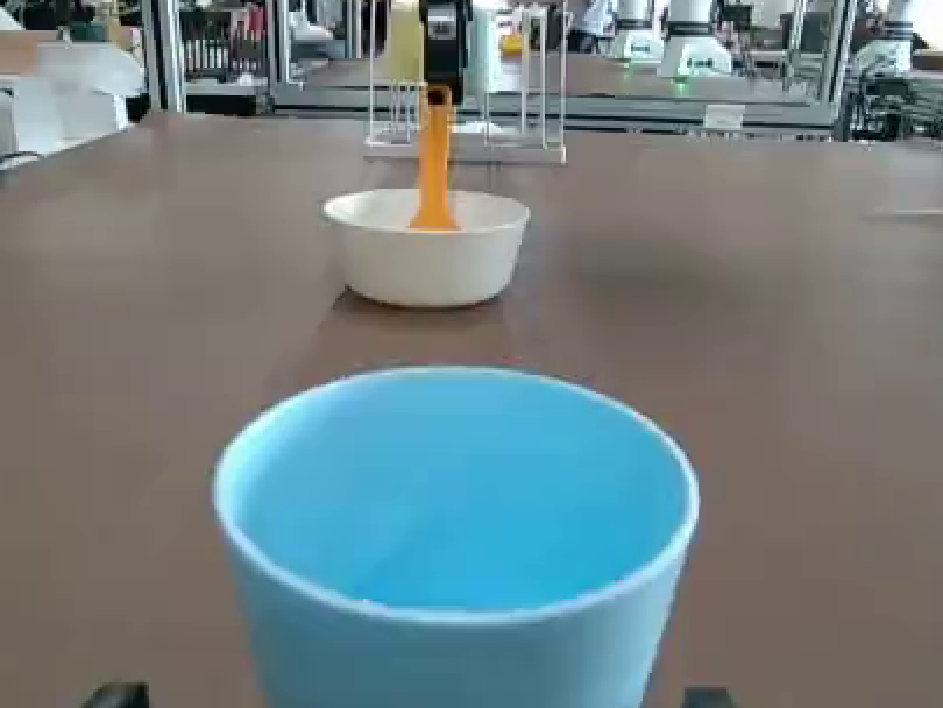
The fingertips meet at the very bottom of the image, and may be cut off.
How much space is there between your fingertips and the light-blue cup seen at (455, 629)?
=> Roughly 4.8 cm.
